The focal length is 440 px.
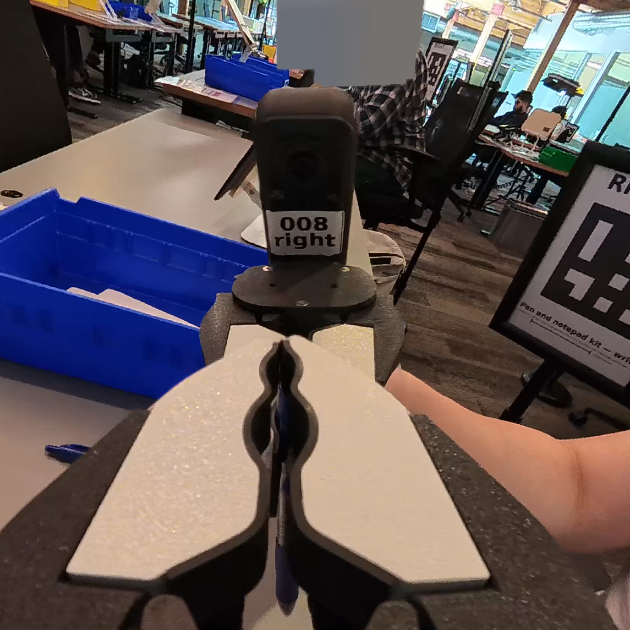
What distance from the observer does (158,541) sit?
6.3 centimetres

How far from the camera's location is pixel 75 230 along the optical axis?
0.537 meters

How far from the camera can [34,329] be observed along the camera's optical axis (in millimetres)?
376

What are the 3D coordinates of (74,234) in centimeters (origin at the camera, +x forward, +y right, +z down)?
(53.8, -29.7, -9.4)

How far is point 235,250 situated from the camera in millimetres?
550

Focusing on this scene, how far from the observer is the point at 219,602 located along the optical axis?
2.59 inches

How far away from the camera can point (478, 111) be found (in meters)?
1.880

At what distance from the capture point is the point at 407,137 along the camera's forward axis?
7.223ft

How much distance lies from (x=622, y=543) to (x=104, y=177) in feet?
3.424

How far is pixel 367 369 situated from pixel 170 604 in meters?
0.125

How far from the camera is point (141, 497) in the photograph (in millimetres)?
70

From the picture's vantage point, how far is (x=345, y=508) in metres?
0.071

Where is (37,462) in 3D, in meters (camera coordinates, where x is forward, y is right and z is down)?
(0.321, -0.219, 0.117)

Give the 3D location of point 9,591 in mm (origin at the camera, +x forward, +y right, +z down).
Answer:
(54, -42, 38)
